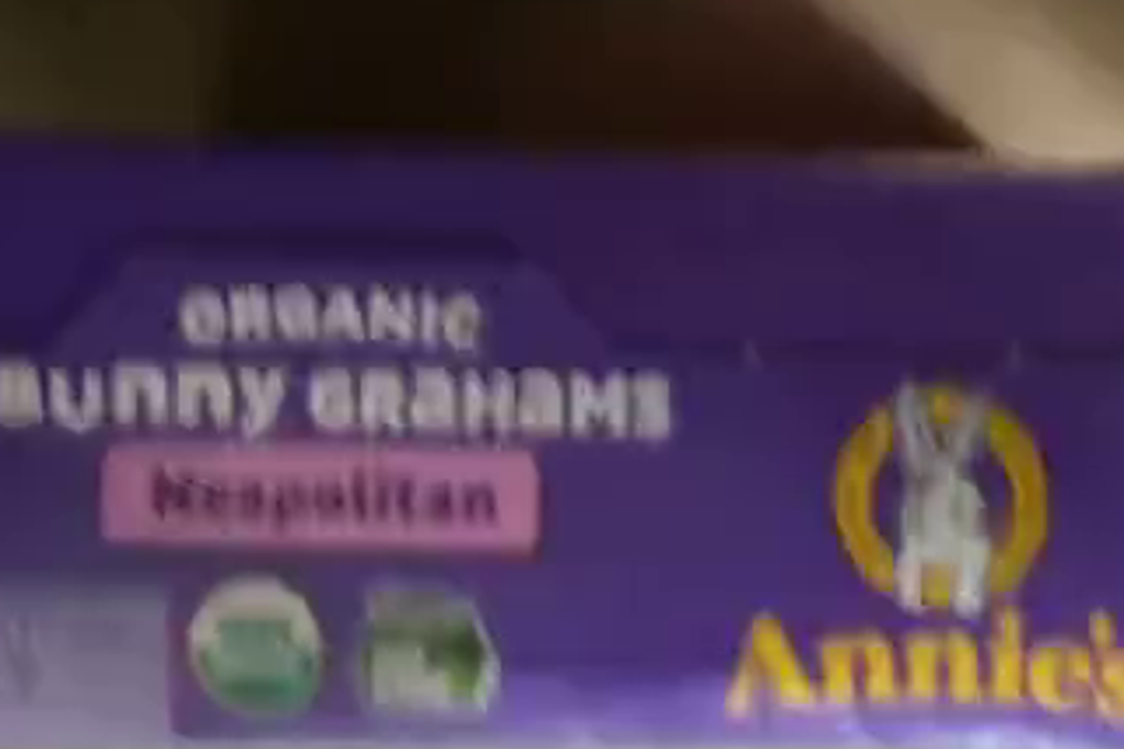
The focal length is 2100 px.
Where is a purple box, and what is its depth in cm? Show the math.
Pixel: (61, 446)
Edge pixels: (446, 739), (461, 162)
Span in the image = sqrt((461 - 446)^2 + (739 - 162)^2) = 577 px
Real span ≈ 4.3 cm
Distance from the camera = focal length * real span / span in the image = 2100 * 4.3 / 577 = 15.6 cm
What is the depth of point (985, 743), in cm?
15.4
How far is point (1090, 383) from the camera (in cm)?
15.5
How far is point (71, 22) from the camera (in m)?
0.36
